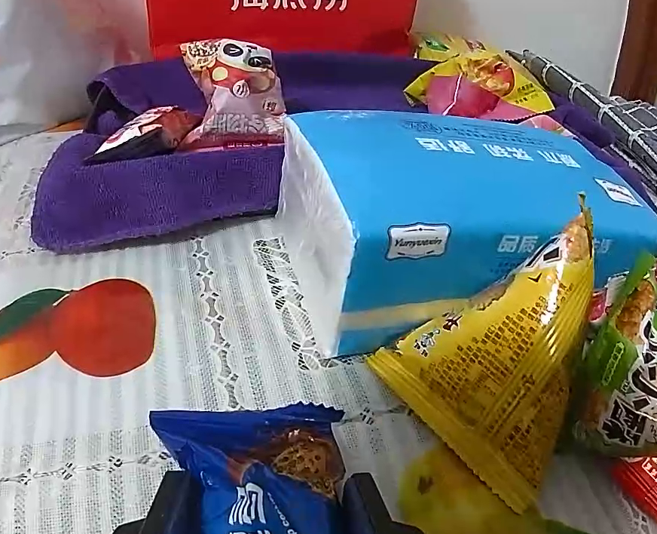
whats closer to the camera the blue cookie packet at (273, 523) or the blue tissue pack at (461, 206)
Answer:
The blue cookie packet.
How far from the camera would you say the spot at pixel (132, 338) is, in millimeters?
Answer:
About 154 mm.
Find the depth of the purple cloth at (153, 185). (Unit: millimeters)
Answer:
About 184 mm.
